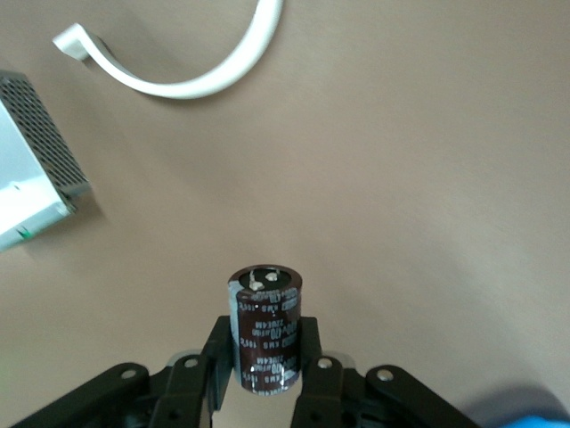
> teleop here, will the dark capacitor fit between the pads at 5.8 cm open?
Yes
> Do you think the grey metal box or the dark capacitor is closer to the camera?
dark capacitor
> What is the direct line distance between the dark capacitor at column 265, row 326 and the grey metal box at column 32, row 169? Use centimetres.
24.9
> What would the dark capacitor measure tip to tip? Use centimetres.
5.3
